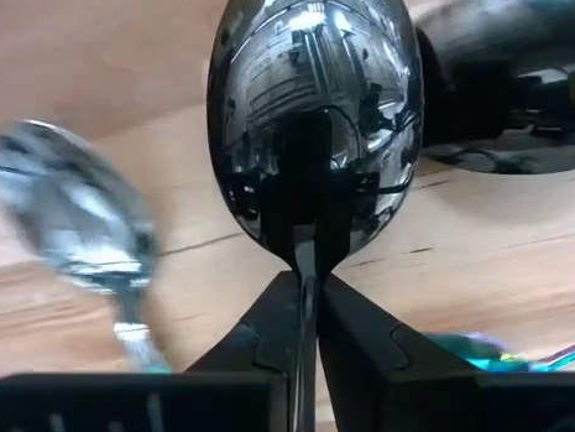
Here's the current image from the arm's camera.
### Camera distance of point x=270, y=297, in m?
Its depth is about 0.086 m.

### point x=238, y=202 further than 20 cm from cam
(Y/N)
N

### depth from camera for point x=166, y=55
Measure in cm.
It's 10.5 cm away.

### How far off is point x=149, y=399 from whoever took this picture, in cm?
Close to 3.4 cm.

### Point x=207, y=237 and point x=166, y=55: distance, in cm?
It comes to 5.3 cm.

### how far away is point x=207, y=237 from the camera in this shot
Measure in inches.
The camera is 4.9 in from point x=207, y=237.

